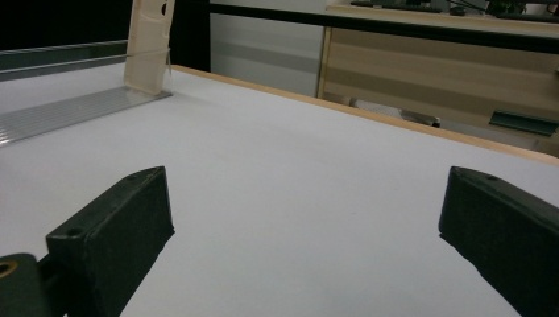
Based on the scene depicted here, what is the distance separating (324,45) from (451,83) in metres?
0.62

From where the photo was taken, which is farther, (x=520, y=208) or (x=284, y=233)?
(x=284, y=233)

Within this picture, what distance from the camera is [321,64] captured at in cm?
152.3

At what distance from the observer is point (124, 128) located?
1.155 ft

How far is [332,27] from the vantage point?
111.4cm

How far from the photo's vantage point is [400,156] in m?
0.33

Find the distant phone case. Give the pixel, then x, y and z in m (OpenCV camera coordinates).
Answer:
(148, 46), at (-0.203, -0.173, 0.444)

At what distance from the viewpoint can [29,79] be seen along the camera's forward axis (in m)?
0.33

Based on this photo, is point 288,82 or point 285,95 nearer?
point 285,95

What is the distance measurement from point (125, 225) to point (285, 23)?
1.62 meters

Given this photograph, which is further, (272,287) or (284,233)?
(284,233)

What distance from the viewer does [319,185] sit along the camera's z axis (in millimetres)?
271

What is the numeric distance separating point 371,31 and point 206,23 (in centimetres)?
90.5

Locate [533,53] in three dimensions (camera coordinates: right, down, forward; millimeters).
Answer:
(960, -395, 1075)

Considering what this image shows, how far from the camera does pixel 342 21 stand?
109.0cm

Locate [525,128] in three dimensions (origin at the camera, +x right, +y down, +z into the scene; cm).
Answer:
(103.3, -12.3, 119.2)

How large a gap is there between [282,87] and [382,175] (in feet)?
4.75

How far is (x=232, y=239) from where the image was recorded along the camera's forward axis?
0.21 meters
